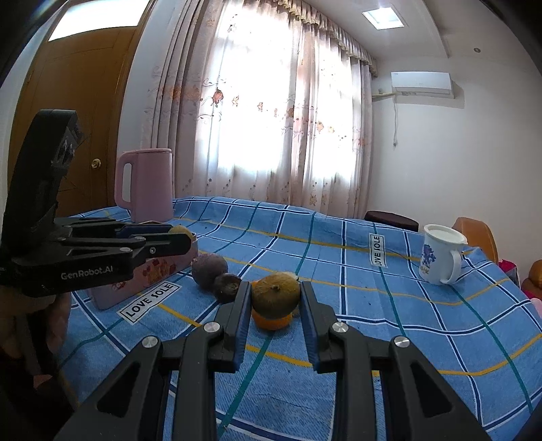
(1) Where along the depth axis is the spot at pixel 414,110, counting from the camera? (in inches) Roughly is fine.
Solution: 68 inches
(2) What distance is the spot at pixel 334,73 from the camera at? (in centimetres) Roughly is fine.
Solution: 159 centimetres
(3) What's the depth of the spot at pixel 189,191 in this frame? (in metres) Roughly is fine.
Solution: 1.16 metres
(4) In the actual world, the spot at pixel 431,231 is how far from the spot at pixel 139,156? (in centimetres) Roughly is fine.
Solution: 72 centimetres
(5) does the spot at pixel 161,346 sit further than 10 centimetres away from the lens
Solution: nope
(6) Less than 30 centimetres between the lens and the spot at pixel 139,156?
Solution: nope
